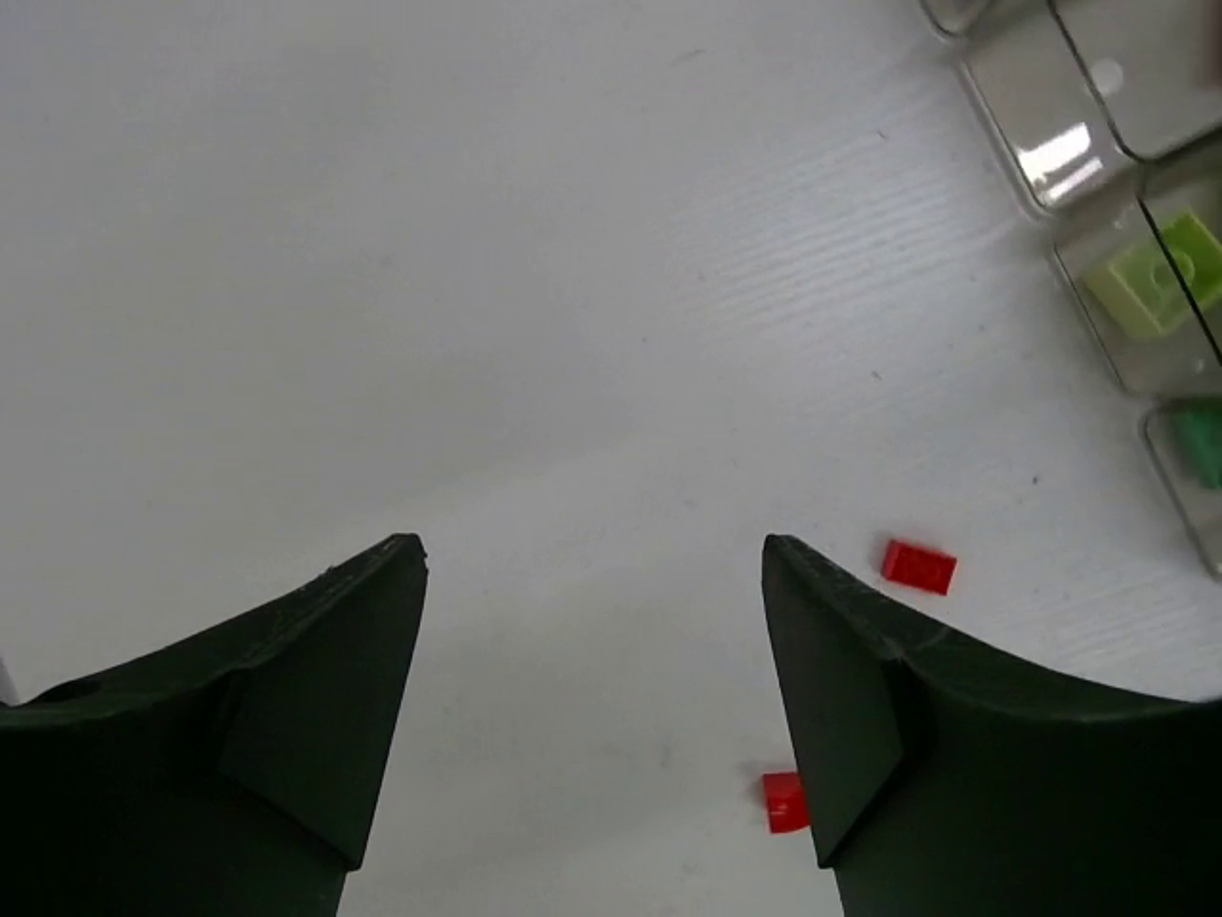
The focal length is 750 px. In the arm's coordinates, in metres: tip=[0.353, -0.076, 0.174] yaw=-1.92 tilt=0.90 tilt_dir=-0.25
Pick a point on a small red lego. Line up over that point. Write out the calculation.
Small red lego: pixel (923, 568)
Going straight down, the gripper lands at: (648, 508)
Error right in the image ≈ 0.109 m
Error up in the image ≈ -0.023 m
Image right, in the arm's axes = (cos(yaw), sin(yaw)) = (cos(-1.92), sin(-1.92)) = (-0.342, -0.940)
Image up, in the arm's axes = (-sin(yaw), cos(yaw)) = (0.940, -0.342)
Move = error right × image right + error up × image up = 0.109 × (-0.342, -0.940) + (-0.023) × (0.940, -0.342) = (-0.059, -0.095) m
New position = tip + move = (0.353, -0.076) + (-0.059, -0.095) = (0.294, -0.171) m
Distance to move = √((-0.059)² + (-0.095)²) = 0.112 m
Lined up before moving (within 0.02 m)? 0.112 ≥ 0.02, so no
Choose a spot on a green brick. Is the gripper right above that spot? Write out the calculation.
Green brick: pixel (1138, 291)
Going straight down, the gripper lands at: (648, 508)
Error right in the image ≈ 0.175 m
Error up in the image ≈ 0.078 m
Image right, in the arm's axes = (cos(yaw), sin(yaw)) = (cos(-1.92), sin(-1.92)) = (-0.342, -0.940)
Image up, in the arm's axes = (-sin(yaw), cos(yaw)) = (0.940, -0.342)
Move = error right × image right + error up × image up = 0.175 × (-0.342, -0.940) + 0.078 × (0.940, -0.342) = (0.013, -0.191) m
New position = tip + move = (0.353, -0.076) + (0.013, -0.191) = (0.366, -0.267) m
Distance to move = √(0.013² + (-0.191)²) = 0.191 m
Lined up (within 0.02 m)? 0.191 ≥ 0.02, so no
